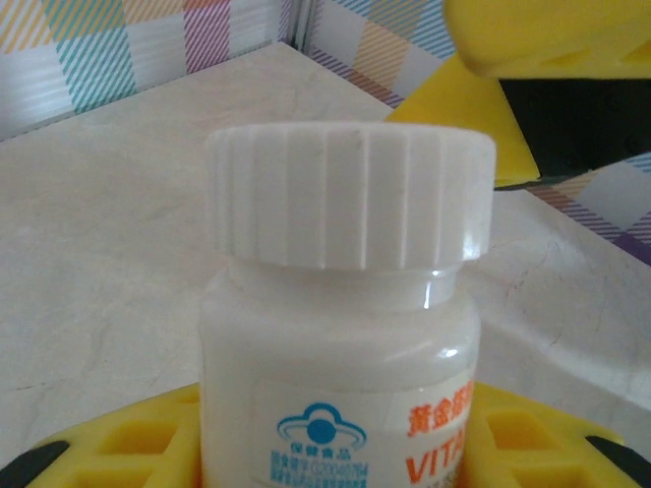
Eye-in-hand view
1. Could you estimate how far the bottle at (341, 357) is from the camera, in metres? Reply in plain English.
The bottle at (341, 357) sits about 0.051 m away.
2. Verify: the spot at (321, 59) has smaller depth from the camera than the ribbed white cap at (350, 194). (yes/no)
no
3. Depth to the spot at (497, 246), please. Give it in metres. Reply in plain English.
I'd say 0.499 m.
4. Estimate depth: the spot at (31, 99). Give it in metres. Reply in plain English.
0.436 m from the camera.
